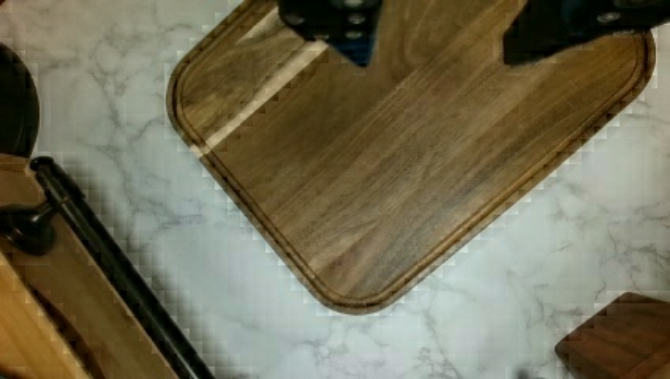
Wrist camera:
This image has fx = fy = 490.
<question>Work out how far the dark wooden tray located at 411,172 is from the camera's viewpoint. Give it in cm. Reply in plain English. (Use "null" if it's out of view.)</question>
<answer>Around 44.7cm.</answer>
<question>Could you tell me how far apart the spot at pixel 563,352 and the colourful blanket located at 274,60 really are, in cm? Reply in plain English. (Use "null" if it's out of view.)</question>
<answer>null</answer>
<question>Distance of the spot at pixel 397,198 relative to the spot at pixel 391,273, in cm? Reply in plain English.</question>
<answer>roughly 6.9cm</answer>
<question>How much distance separates the camera from the spot at pixel 245,29, in cm? Reply in plain English.</question>
<answer>Estimated at 47.3cm.</answer>
